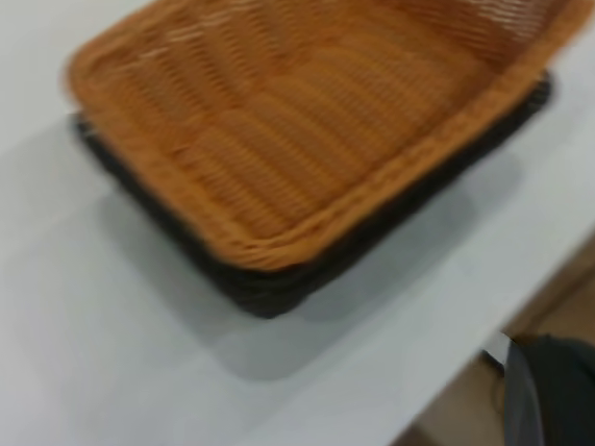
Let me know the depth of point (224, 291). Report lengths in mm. 368 mm
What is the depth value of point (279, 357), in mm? 429 mm
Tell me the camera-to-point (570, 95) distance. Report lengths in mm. 588 mm
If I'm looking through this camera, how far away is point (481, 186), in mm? 522 mm
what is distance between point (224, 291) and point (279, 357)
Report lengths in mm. 85 mm
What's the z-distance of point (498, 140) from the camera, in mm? 440 mm
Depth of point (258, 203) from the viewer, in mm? 450 mm
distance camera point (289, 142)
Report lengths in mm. 482 mm
